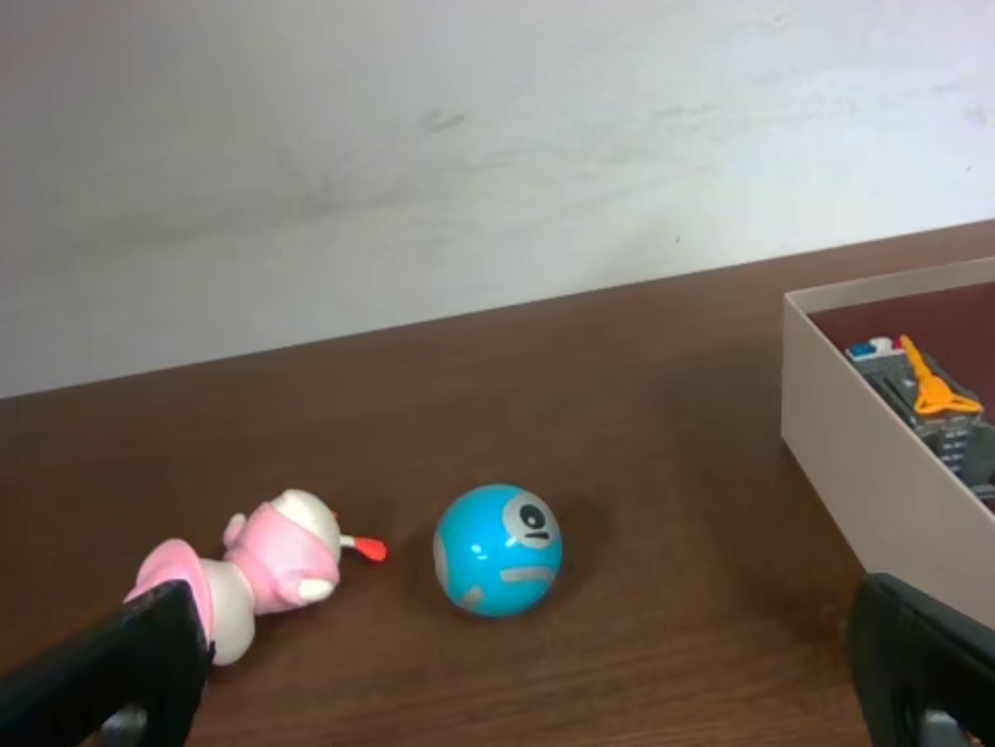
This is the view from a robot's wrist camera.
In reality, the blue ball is 2 inches wide.
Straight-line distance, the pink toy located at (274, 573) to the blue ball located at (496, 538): 5 inches.
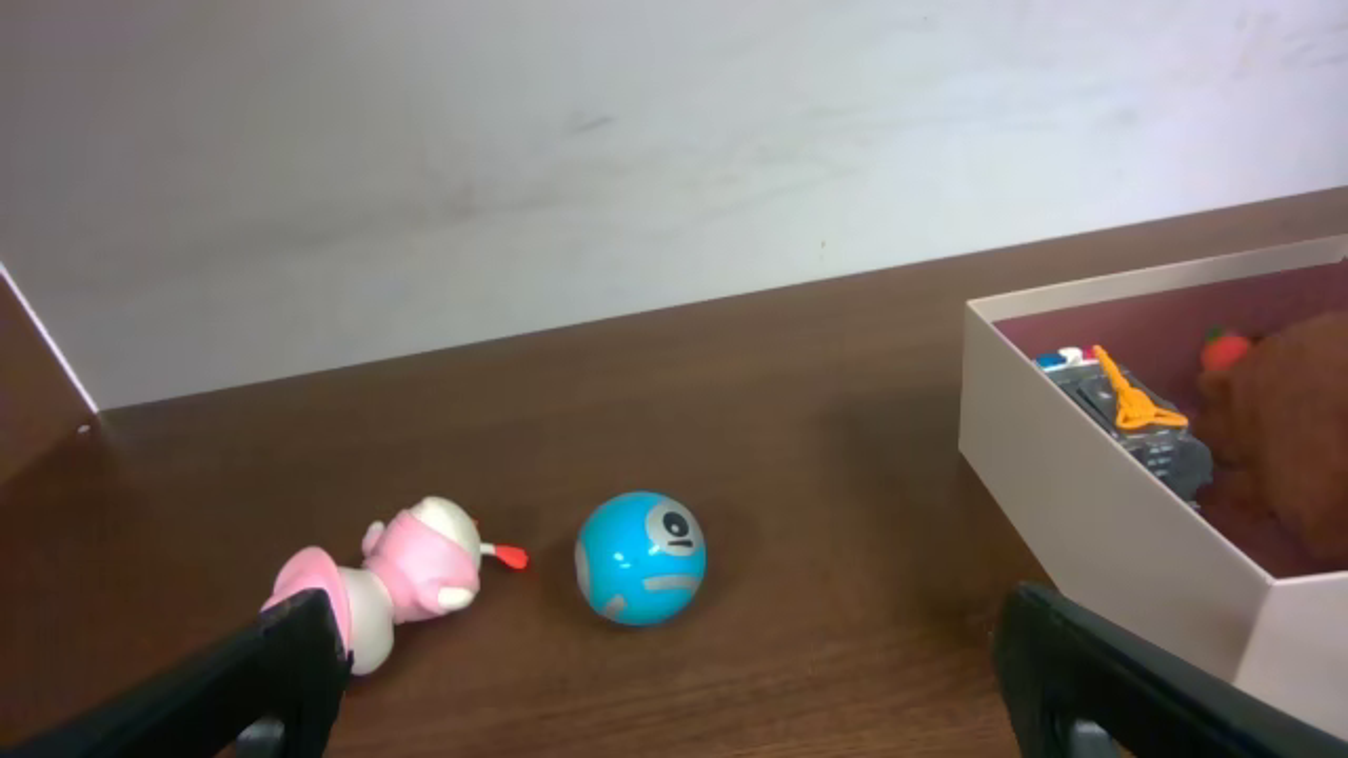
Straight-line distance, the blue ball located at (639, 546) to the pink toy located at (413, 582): 5 inches.
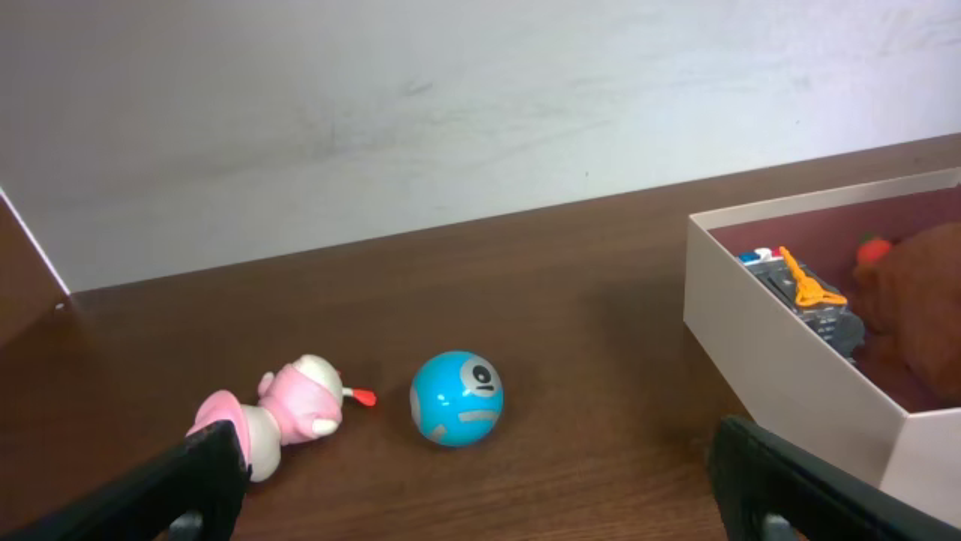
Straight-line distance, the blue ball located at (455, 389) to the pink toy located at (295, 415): 5 inches.
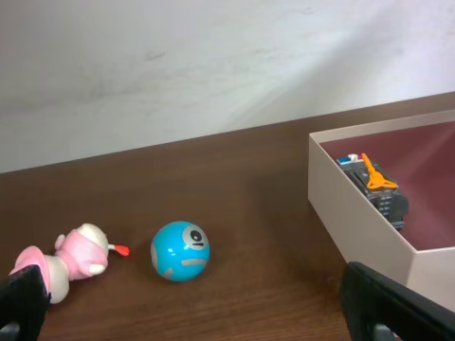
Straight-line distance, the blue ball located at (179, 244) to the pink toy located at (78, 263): 5 inches.
